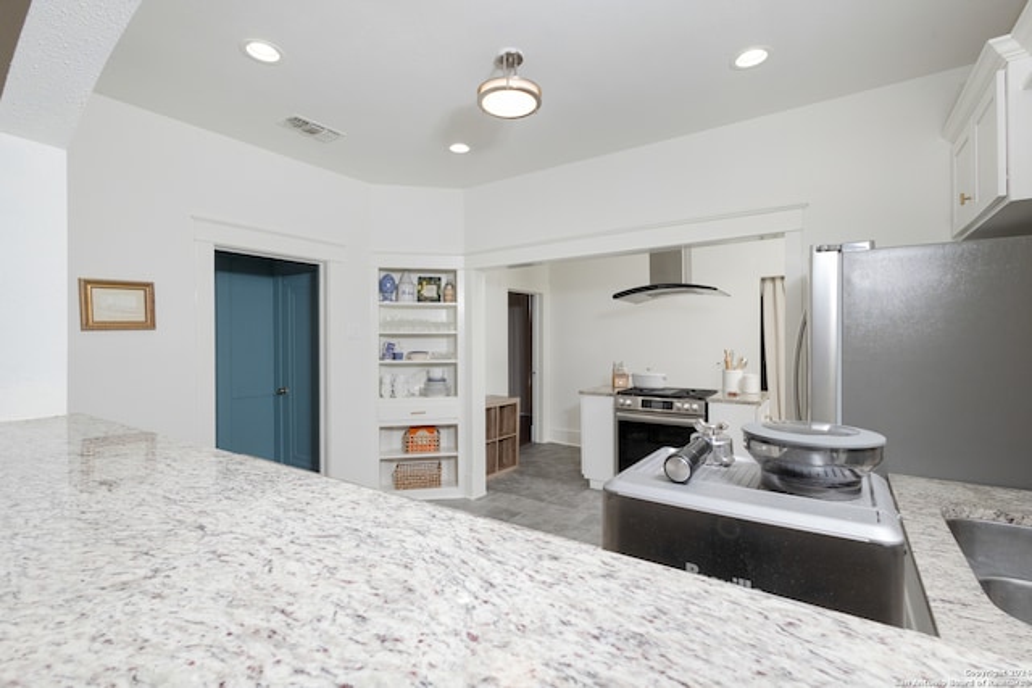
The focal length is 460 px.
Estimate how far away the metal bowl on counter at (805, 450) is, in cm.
114.9
